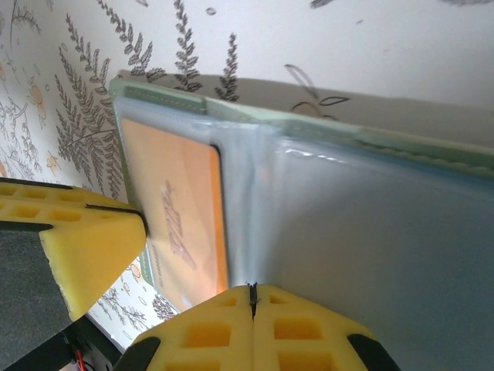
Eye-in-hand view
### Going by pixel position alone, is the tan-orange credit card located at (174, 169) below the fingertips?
no

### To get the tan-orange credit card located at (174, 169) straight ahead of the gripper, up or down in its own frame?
up

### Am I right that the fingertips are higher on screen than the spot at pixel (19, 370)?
yes

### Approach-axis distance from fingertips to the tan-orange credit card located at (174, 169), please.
24 mm

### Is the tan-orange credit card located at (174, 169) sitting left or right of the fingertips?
left

